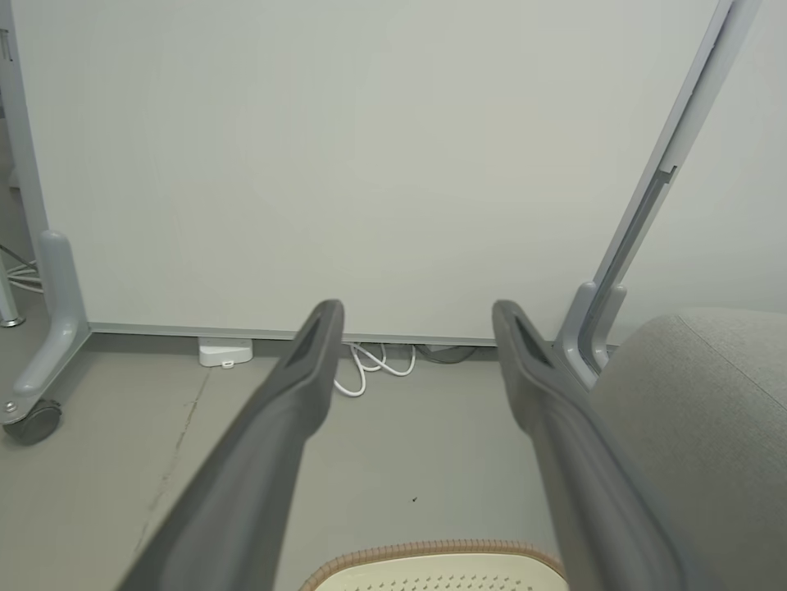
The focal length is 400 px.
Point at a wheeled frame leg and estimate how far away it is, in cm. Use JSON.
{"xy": [26, 415], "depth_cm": 51.3}
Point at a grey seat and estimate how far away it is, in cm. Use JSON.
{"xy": [748, 442], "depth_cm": 42.0}
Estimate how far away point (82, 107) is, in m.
0.50
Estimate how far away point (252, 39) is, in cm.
50.9
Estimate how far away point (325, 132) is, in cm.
58.6
